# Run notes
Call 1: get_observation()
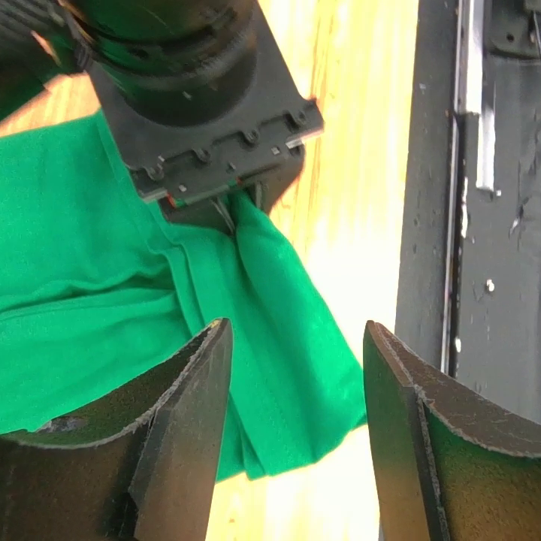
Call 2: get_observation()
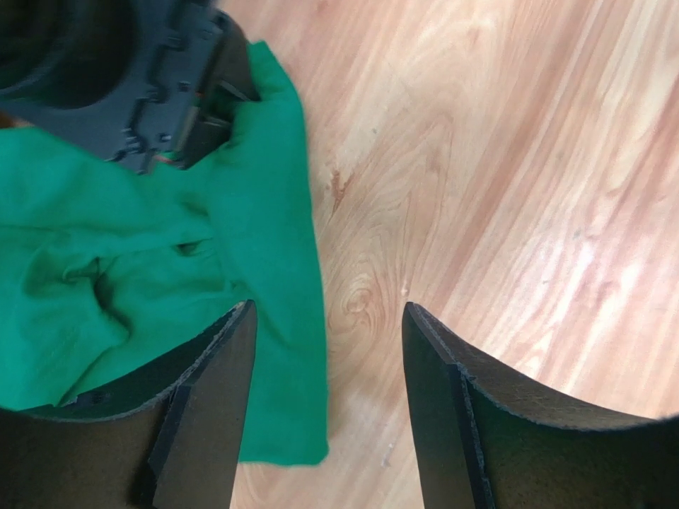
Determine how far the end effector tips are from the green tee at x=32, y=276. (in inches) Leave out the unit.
8.3
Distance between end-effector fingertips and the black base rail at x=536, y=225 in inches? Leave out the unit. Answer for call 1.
9.3
